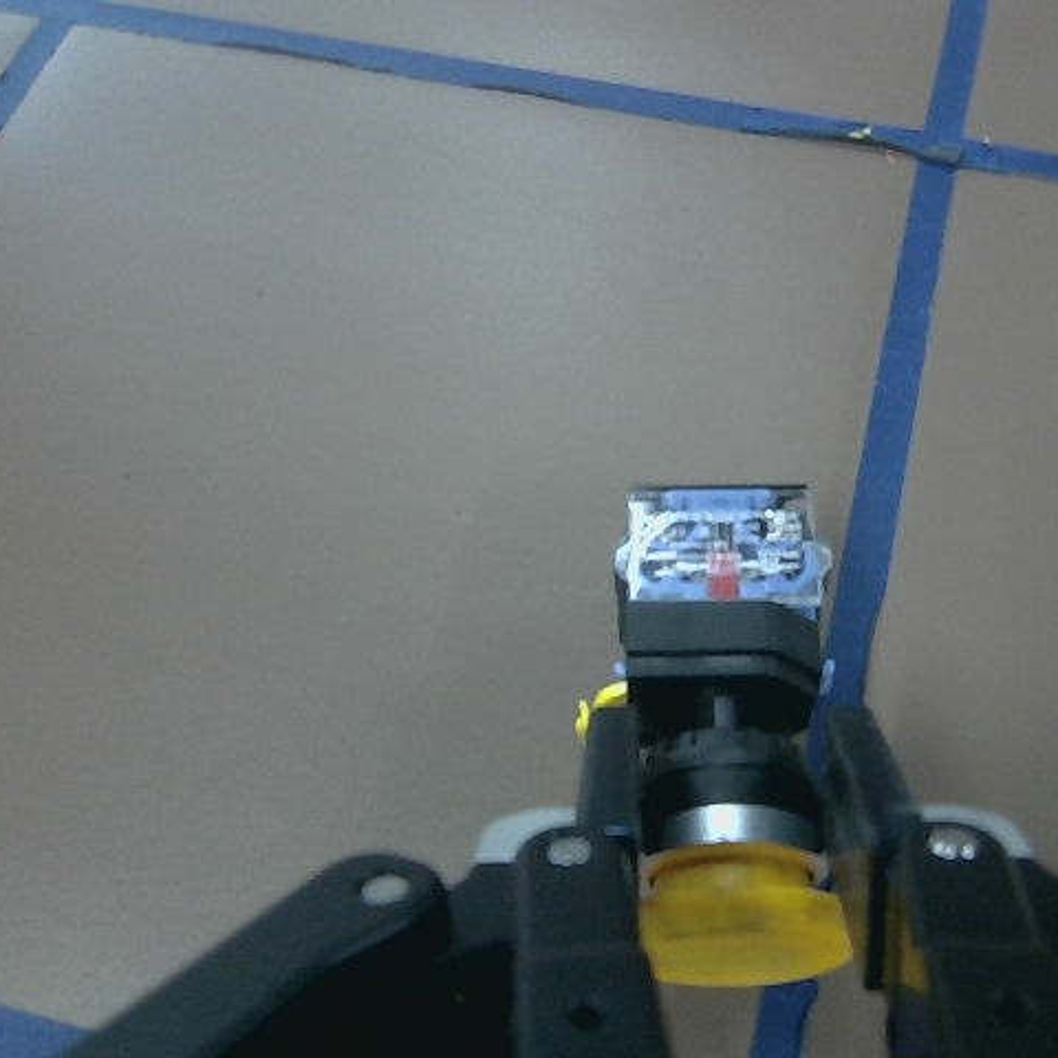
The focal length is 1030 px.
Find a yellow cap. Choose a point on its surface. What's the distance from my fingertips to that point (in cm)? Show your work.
Where the fingertips would meet: pixel (733, 775), depth ≈ 15.9 cm
Yellow cap: pixel (737, 915), depth ≈ 12.2 cm
Ahead = object depth - fingertip depth = 12.2 - 15.9 = -3.7 cm
Right of the fingertips ≈ -0.2 cm
Down from the fingertips ≈ 0.8 cm
Straight-line distance = sqrt(ahead^2 + right^2 + down^2) = sqrt((-3.7)^2 + (-0.2)^2 + 0.8^2) = 3.8 cm
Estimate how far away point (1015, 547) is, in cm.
21.6
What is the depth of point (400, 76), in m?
0.280
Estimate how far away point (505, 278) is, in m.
0.249
